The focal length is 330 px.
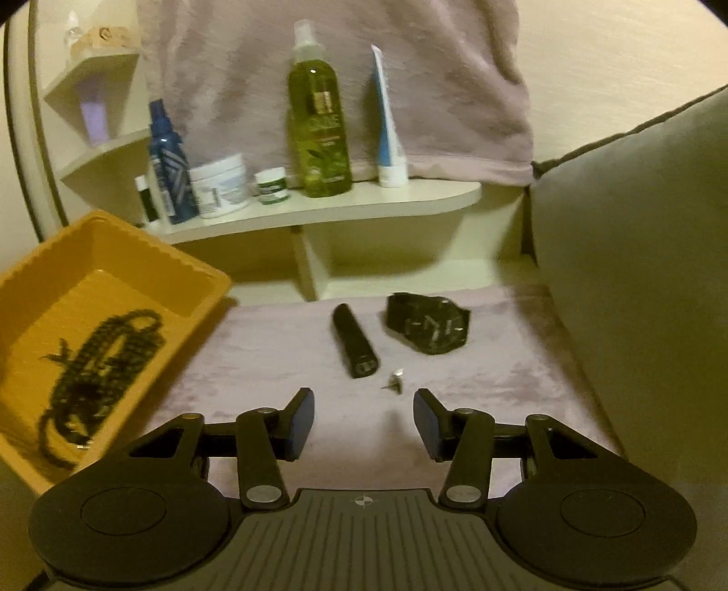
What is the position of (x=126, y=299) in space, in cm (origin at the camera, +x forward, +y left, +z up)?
(31.8, 26.3, 1.4)

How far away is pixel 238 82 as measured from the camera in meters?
0.287

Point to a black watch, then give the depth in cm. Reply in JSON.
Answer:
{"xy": [428, 328], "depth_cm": 24.6}

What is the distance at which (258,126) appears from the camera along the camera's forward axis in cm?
31.5

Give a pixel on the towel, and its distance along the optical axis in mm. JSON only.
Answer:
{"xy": [273, 346], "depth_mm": 284}

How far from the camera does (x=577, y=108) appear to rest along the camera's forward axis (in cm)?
27.9

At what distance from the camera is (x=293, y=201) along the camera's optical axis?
12.49 inches

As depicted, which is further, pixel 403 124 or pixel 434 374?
pixel 403 124

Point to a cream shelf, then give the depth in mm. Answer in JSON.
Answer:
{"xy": [410, 196], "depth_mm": 276}

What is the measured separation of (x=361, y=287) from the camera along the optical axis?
1.170 feet

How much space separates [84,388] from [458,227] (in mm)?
404

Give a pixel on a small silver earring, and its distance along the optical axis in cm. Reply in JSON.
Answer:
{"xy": [395, 380], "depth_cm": 23.4}

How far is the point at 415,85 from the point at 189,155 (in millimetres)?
262

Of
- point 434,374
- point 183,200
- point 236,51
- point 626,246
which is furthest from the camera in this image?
point 183,200

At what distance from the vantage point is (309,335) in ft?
0.953

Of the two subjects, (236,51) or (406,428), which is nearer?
(406,428)

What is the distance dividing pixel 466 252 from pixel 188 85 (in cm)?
38.0

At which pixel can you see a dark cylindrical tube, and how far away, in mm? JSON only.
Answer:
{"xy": [355, 341], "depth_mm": 253}

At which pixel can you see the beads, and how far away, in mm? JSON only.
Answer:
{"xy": [100, 359], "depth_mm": 252}

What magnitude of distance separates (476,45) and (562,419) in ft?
1.066

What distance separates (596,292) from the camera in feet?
0.609

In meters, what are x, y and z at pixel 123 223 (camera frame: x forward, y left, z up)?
(0.309, 0.268, 0.099)

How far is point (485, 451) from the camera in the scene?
2.77 inches
